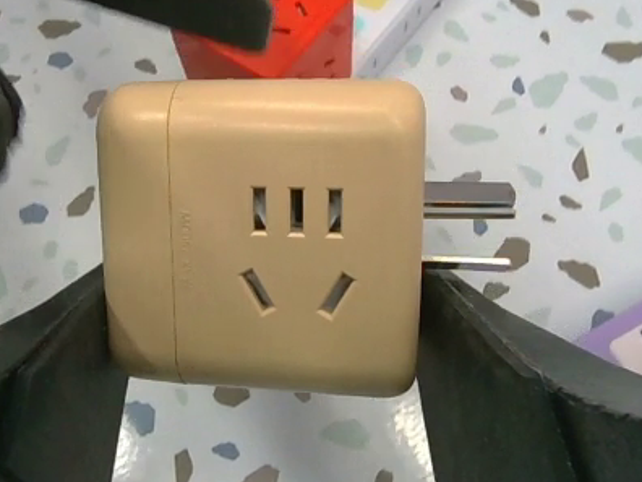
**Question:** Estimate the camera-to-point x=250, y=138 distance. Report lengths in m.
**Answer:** 0.104 m.

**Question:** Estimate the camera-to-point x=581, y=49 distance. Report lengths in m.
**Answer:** 0.351 m.

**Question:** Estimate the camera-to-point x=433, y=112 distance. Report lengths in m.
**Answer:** 0.338 m.

